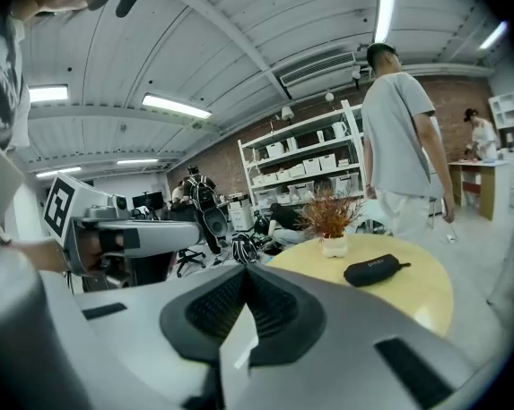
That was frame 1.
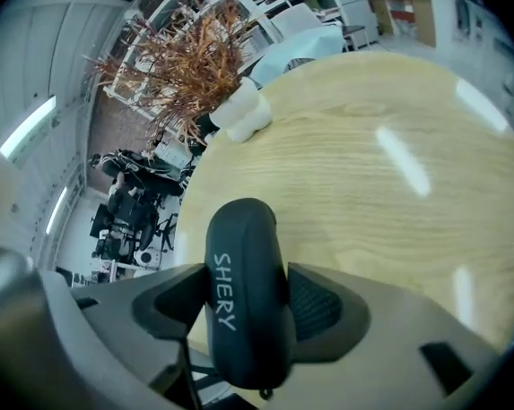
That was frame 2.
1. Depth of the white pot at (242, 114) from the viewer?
0.19 meters
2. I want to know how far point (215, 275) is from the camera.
0.08 meters
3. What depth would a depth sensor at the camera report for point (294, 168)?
0.15 meters
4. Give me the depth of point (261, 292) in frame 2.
0.08 meters
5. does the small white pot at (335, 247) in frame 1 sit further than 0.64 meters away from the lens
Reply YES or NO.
NO
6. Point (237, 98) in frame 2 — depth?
0.16 meters
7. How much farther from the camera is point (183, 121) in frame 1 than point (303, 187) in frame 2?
2.21 meters
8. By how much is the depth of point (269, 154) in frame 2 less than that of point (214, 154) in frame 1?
3.56 meters
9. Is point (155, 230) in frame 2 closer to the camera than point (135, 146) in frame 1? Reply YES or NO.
YES
